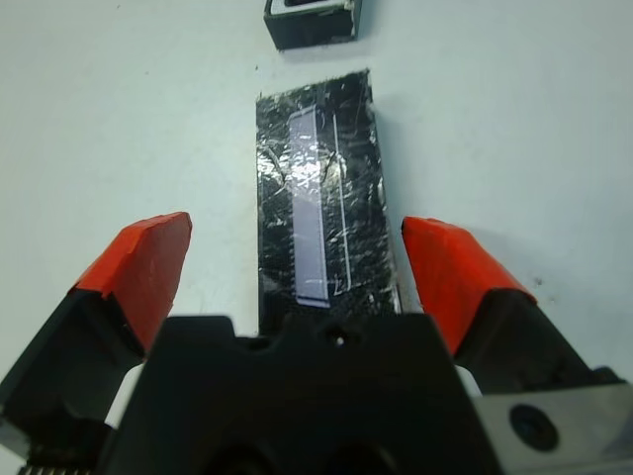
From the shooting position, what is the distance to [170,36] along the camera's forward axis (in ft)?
0.657

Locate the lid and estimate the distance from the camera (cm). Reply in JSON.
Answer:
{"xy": [321, 193], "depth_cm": 13.1}

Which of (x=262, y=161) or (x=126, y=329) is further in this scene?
(x=262, y=161)

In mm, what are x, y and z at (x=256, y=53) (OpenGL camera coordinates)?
(-25, 119, -181)

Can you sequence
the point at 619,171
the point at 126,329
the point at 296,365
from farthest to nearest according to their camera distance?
the point at 619,171
the point at 126,329
the point at 296,365

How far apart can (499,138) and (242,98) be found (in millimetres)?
137

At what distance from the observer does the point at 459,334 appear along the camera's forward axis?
0.269 feet

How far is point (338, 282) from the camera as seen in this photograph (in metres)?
0.121

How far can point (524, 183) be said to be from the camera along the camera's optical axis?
12.7cm

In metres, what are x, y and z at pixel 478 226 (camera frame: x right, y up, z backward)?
(0.079, 0.010, -0.129)

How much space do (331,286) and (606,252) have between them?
10.9 centimetres

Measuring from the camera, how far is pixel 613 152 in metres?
0.120

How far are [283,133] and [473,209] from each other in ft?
0.304

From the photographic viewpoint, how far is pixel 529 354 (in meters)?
0.064

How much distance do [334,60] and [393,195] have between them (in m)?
0.088

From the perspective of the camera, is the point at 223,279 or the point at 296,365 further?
the point at 223,279

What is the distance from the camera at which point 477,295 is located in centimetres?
7.5

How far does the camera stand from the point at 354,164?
12.9 centimetres
